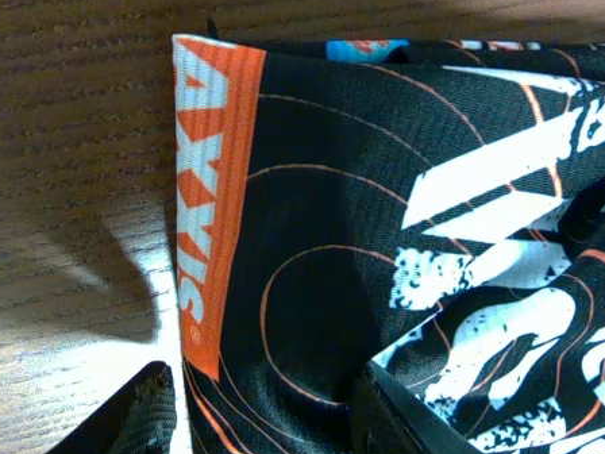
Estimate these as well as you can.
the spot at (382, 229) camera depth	8.1 centimetres
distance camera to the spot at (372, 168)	7.7 centimetres
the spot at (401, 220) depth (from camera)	8.2 centimetres
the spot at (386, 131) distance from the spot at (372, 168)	0.7 centimetres
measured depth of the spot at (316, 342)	8.5 centimetres
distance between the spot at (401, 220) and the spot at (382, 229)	0.4 centimetres
